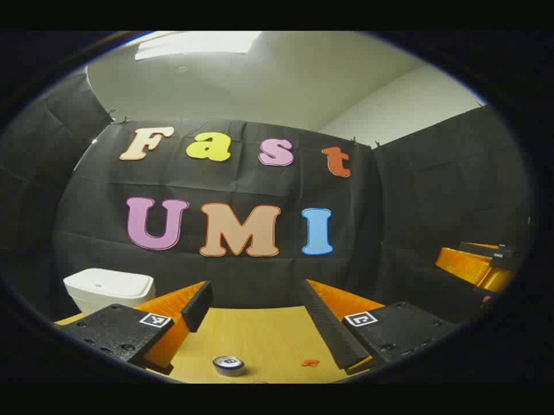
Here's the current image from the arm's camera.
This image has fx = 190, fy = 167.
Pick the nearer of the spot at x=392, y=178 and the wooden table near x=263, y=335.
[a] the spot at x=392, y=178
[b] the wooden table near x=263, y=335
b
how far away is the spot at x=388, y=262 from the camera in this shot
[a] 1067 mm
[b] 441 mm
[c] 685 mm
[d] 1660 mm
c
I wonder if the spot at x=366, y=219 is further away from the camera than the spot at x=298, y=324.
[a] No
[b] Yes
b
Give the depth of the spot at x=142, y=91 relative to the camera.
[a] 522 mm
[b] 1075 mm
b
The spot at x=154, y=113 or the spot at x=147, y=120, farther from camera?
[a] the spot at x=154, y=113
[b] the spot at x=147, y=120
a
